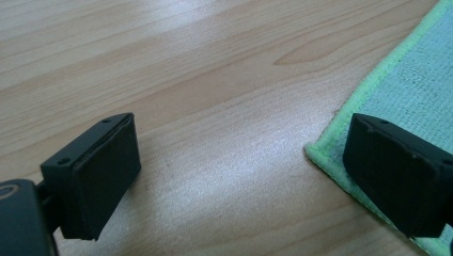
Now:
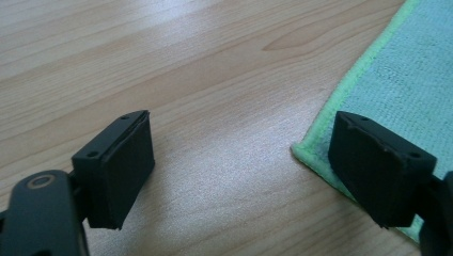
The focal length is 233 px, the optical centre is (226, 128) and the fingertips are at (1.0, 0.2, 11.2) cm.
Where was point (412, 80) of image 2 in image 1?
[439, 86]
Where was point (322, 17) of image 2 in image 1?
[339, 27]
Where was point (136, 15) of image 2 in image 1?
[139, 22]
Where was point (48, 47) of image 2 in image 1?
[45, 56]
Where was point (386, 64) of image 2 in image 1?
[411, 68]
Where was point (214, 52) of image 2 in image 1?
[221, 66]
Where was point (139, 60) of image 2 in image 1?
[141, 72]
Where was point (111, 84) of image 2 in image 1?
[110, 99]
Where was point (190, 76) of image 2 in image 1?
[195, 92]
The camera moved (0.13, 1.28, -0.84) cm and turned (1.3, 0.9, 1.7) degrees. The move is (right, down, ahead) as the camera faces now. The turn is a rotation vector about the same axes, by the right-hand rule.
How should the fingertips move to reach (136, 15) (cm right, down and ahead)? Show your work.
Same point in image 1: (139, 22)
Lens distortion: small
With the camera's turn undone = (139, 22) rotated by (-1.3, -0.9, -1.7) degrees = (133, 30)
Parallax in y = 30 - 15 = 15 px
Pixels from centre = 30 - 128 = -98 px
Depth = (focal length * move down - pixels from centre * move ahead) / parallax = (233 * 1.28 - (-98) * (-0.84)) / 15 = (298.24 - 82.32) / 15 = 215.92 / 15 = 14.4 cm
Right of the camera = (x - centre x) * depth / focal length = (136 - 226) * 14.4 / 233 = -5.6 cm
Down from the camera = (y - centre y) * depth / focal length = (15 - 128) * 14.4 / 233 = -7.0 cm
Offset = (right, down, depth) - fingertips = (-5.6, -7.0, 14.4) - (1.0, 0.2, 11.2) = (-6.6, -7.2, 3.2) cm
Would the fingertips close on that exact spot? no
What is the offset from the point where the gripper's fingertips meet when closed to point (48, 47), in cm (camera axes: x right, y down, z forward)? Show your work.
Same point in image 1: (45, 56)
Lens distortion: small
With the camera's turn undone = (45, 56) rotated by (-1.3, -0.9, -1.7) degrees = (38, 66)
Parallax in y = 66 - 47 = 19 px
Pixels from centre = 66 - 128 = -62 px
Depth = (focal length * move down - pixels from centre * move ahead) / parallax = (233 * 1.28 - (-62) * (-0.84)) / 19 = (298.24 - 52.08) / 19 = 246.16 / 19 = 13.0 cm
Right of the camera = (x - centre x) * depth / focal length = (48 - 226) * 13.0 / 233 = -9.9 cm
Down from the camera = (y - centre y) * depth / focal length = (47 - 128) * 13.0 / 233 = -4.5 cm
Offset = (right, down, depth) - fingertips = (-9.9, -4.5, 13.0) - (1.0, 0.2, 11.2) = (-10.9, -4.7, 1.8) cm
Would the fingertips close on that exact spot? no
